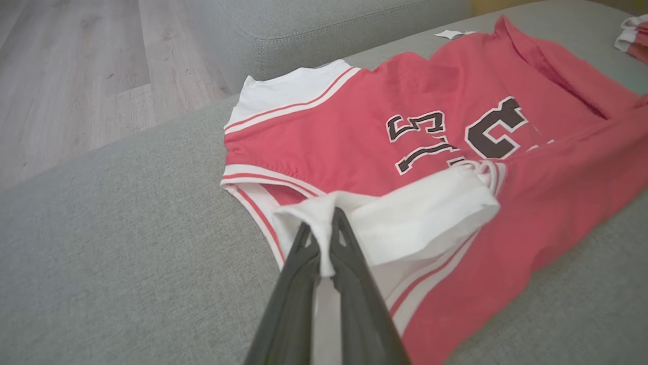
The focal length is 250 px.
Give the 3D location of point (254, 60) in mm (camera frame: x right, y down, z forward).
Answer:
(-125, -241, 444)

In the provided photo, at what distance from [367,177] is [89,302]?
0.21 metres

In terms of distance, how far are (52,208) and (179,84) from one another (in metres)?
0.86

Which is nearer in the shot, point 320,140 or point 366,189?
point 366,189

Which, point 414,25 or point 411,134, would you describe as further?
point 414,25

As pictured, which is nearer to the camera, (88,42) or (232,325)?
(232,325)

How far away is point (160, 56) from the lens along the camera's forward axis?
1011 millimetres

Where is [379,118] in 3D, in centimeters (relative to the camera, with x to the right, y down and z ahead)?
(4.9, -6.7, 21.9)

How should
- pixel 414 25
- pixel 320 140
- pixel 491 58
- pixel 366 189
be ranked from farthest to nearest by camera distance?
pixel 414 25, pixel 491 58, pixel 320 140, pixel 366 189

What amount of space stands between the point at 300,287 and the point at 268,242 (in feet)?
0.37

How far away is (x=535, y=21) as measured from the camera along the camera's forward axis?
0.36m

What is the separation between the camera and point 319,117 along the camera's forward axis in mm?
235

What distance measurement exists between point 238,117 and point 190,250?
0.13 metres

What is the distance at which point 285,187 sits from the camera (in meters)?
0.20

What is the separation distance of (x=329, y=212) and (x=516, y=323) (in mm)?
145

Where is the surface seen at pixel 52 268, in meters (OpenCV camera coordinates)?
(-0.207, 0.058, 0.178)

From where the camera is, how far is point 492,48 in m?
0.28

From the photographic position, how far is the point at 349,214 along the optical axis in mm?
110

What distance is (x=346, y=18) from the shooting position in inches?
17.72

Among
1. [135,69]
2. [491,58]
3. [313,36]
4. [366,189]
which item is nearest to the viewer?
[366,189]

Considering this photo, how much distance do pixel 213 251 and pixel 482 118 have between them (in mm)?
244

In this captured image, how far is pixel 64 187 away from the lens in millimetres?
226

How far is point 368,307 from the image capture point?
6.2 centimetres
